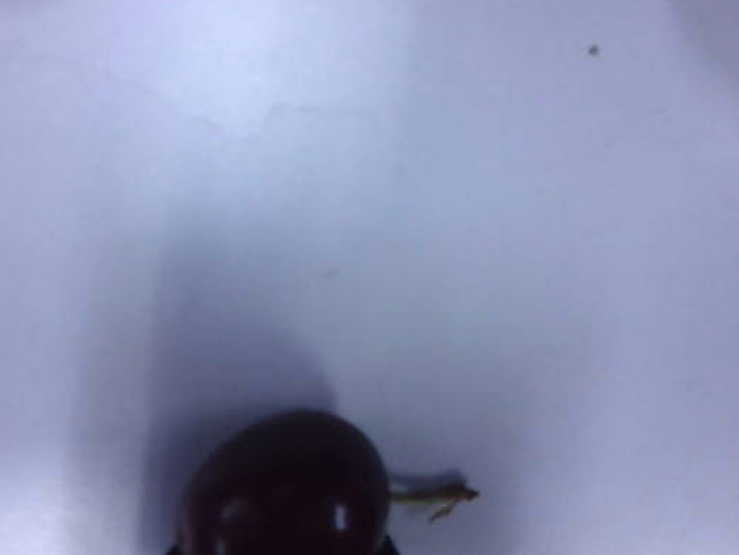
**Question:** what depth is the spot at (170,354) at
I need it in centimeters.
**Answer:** 9.8

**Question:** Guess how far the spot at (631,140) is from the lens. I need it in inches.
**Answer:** 3.9

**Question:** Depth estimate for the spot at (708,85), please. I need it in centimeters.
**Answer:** 9.9

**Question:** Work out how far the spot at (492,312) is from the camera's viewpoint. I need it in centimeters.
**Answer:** 10.1

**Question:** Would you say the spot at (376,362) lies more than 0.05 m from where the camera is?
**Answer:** yep

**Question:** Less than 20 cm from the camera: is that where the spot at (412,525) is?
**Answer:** yep

